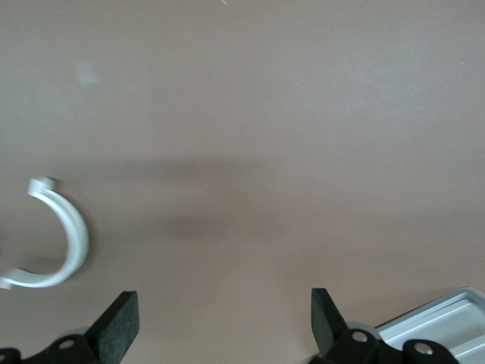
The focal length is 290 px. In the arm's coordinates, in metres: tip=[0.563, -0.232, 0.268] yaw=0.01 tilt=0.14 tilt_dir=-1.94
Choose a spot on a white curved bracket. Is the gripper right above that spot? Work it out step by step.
White curved bracket: pixel (41, 186)
Spot straight below the gripper: (247, 187)
Offset right in the image ≈ -0.299 m
Offset up in the image ≈ 0.009 m
Image right, in the arm's axes = (cos(yaw), sin(yaw)) = (cos(0.01), sin(0.01)) = (1.000, 0.010)
Image up, in the arm's axes = (-sin(yaw), cos(yaw)) = (-0.010, 1.000)
Move = offset right · image right + offset up · image up = -0.299 · (1.000, 0.010) + 0.009 · (-0.010, 1.000) = (-0.299, 0.006) m
Target = tip + move = (0.563, -0.232) + (-0.299, 0.006) = (0.264, -0.226) m
Distance to move = √((-0.299)² + 0.006²) = 0.299 m
Lined up (within 0.02 m)? 0.299 ≥ 0.02, so no
